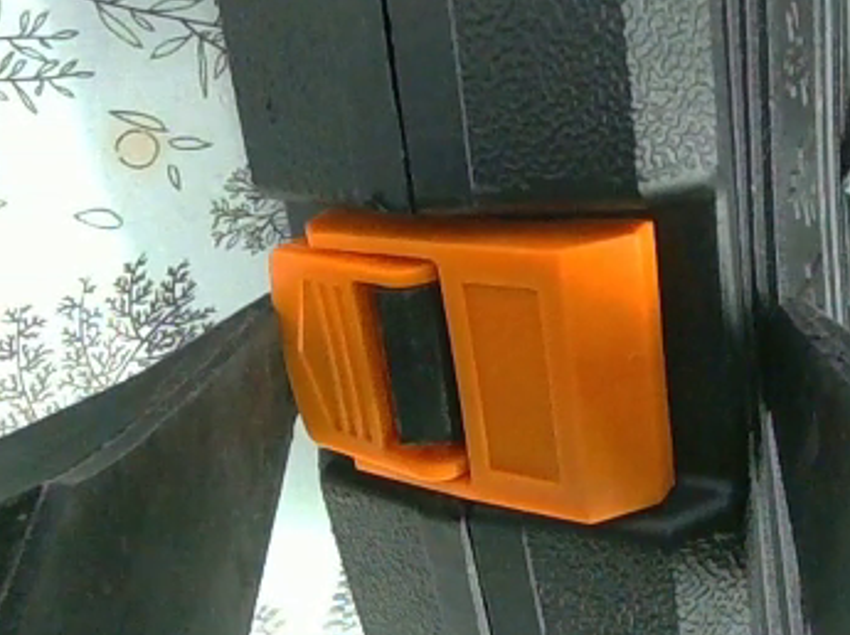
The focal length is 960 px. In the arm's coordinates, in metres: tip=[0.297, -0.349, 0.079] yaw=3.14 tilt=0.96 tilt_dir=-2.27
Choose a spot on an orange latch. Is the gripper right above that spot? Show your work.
Orange latch: pixel (553, 301)
Where the gripper would land: (531, 317)
Gap right in the image: about -0.024 m, after correcting for the viewing angle (in raw pixels, the point is right of the landing spot)
Gap up in the image: about 0.015 m
Image right, in the arm's axes = (cos(yaw), sin(yaw)) = (cos(3.14), sin(3.14)) = (-1.000, 0.002)
Image up, in the arm's axes = (-sin(yaw), cos(yaw)) = (-0.002, -1.000)
Move = gap right * image right + gap up * image up = -0.024 * (-1.000, 0.002) + 0.015 * (-0.002, -1.000) = (0.024, -0.015) m
New position = tip + move = (0.297, -0.349) + (0.024, -0.015) = (0.321, -0.364) m
Length of the move = sqrt(0.024^2 + (-0.015)^2) = 0.028 m
Lined up (within 0.02 m)? 0.028 >= 0.02, so no
